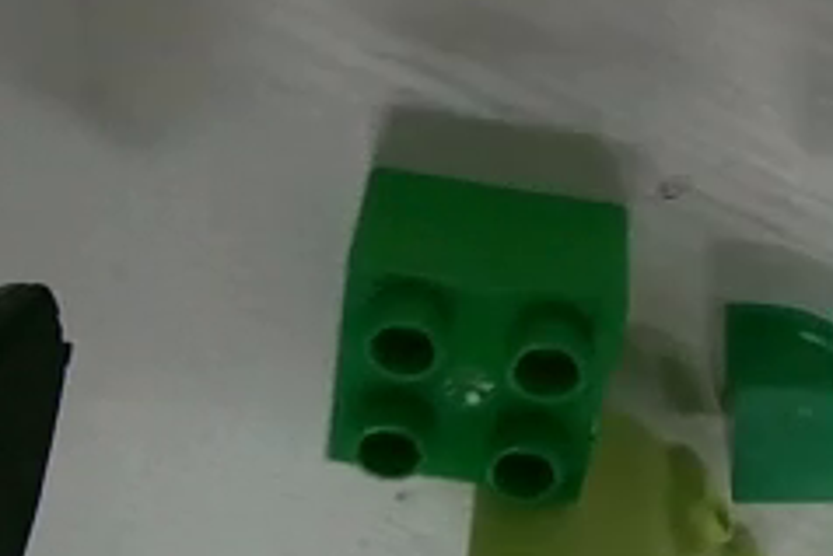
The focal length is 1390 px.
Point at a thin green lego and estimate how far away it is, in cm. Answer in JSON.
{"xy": [782, 354], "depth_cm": 17.0}
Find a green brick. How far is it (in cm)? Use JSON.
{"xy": [484, 302], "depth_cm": 15.4}
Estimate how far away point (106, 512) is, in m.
0.203
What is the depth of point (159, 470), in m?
0.198
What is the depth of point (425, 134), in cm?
16.6
